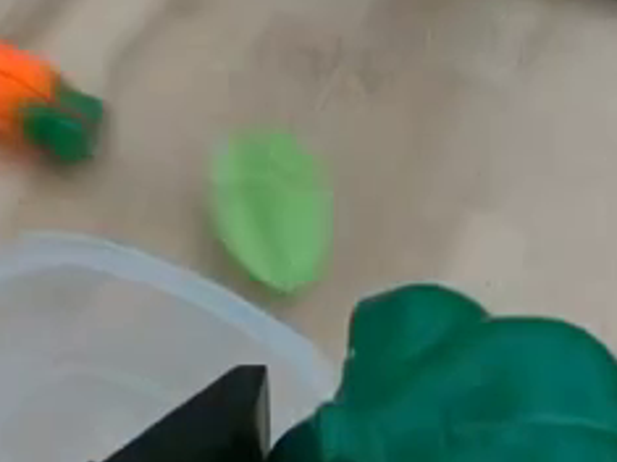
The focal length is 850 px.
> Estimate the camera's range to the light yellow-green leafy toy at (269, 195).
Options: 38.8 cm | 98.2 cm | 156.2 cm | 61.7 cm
38.8 cm
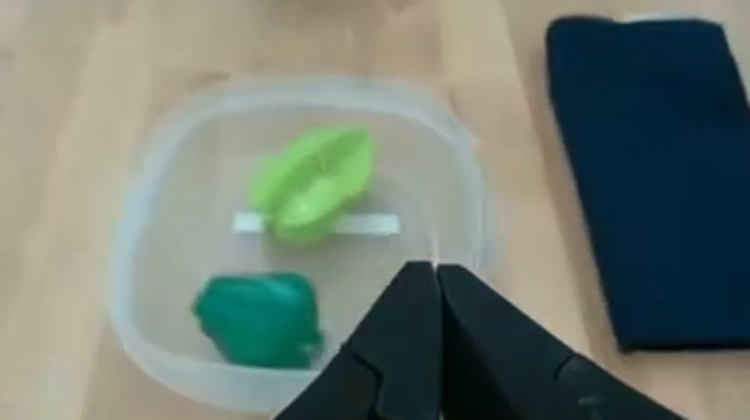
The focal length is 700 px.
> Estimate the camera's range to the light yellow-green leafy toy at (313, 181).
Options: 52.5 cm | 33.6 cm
33.6 cm
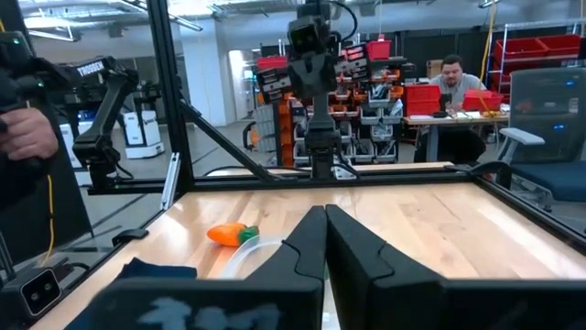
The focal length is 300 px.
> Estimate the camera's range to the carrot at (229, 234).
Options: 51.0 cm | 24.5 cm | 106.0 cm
51.0 cm
